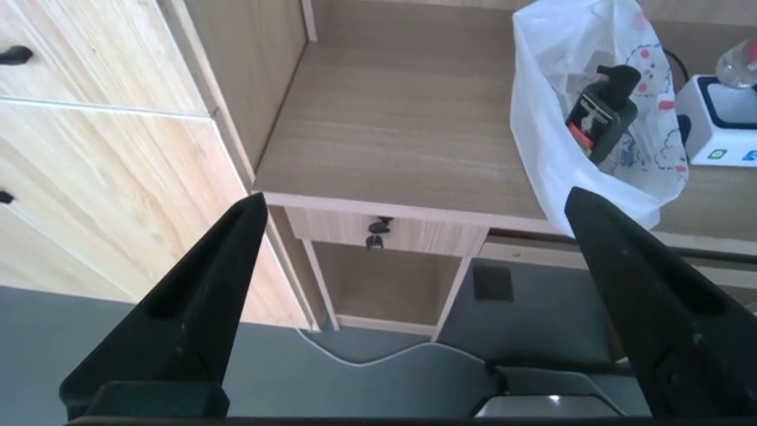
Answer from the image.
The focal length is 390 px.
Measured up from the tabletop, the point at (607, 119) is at 0.087m.
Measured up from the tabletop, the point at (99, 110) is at 0.107m.
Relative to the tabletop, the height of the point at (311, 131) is 0.000m.
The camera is 0.408m above the tabletop.
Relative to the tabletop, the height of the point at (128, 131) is 0.078m.
